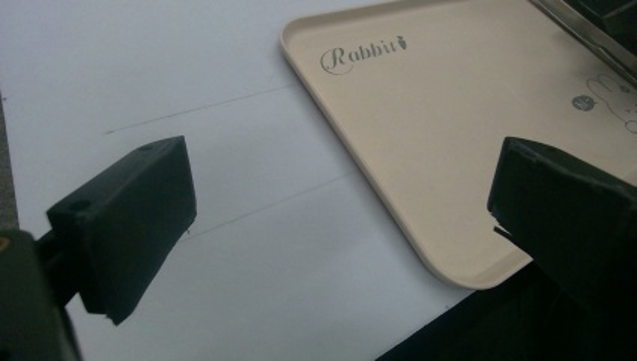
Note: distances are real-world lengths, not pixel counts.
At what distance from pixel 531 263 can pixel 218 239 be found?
8.25 inches

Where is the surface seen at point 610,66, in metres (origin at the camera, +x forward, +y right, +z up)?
(0.369, 0.333, 0.130)

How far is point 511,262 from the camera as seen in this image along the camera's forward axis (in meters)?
0.219

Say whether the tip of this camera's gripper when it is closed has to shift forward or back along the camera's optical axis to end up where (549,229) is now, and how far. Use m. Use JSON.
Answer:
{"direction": "back", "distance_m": 0.036}

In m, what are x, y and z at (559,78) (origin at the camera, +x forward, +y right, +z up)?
(0.340, 0.254, 0.107)

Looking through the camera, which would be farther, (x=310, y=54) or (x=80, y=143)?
(x=310, y=54)

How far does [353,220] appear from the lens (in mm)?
220

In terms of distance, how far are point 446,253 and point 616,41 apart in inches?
14.63

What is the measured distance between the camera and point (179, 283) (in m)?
0.182

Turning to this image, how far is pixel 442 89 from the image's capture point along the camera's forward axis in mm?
300

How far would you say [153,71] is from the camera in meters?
0.254

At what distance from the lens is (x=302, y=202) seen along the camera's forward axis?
0.221 metres

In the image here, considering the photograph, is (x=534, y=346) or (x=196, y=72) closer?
(x=534, y=346)

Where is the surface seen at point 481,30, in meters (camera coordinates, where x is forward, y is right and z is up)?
(0.361, 0.181, 0.167)

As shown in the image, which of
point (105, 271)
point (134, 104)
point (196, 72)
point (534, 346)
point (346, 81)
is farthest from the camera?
point (346, 81)

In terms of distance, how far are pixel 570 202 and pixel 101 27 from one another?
33.2 centimetres

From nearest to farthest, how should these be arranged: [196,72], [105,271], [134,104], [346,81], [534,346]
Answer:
1. [105,271]
2. [534,346]
3. [134,104]
4. [196,72]
5. [346,81]

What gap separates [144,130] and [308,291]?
0.157 meters

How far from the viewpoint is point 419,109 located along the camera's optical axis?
0.924 feet

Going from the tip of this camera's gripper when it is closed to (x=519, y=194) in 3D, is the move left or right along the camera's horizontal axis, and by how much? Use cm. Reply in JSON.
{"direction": "right", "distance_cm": 4.4}

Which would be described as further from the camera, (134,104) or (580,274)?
(134,104)

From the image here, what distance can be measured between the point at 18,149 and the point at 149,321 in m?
0.140

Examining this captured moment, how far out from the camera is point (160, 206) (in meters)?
0.077

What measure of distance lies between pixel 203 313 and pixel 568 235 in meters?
0.170

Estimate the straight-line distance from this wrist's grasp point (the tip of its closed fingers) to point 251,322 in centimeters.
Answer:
11.6

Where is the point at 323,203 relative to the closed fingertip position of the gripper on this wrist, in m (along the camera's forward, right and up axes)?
(0.115, -0.001, -0.020)

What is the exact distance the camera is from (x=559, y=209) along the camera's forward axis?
0.069 meters
